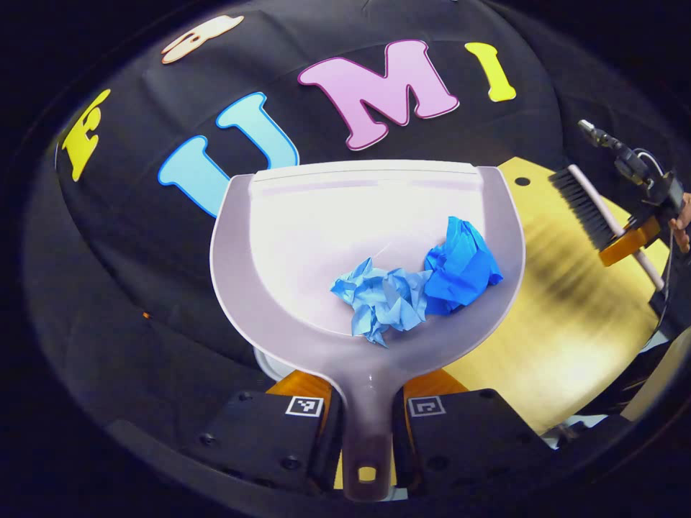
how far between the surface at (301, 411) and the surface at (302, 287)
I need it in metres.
roughly 0.079 m
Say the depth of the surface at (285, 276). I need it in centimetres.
roughly 12.9 cm
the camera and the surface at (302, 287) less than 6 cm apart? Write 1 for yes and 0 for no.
0
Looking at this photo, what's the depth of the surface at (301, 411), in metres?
roughly 0.061 m
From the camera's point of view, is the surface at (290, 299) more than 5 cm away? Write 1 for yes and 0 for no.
1
